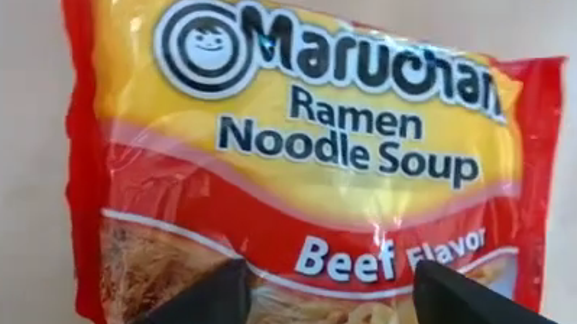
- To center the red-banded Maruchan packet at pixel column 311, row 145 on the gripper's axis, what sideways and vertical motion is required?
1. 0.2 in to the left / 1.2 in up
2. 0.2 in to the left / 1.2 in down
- 1
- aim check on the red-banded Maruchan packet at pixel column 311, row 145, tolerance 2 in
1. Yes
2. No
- 1
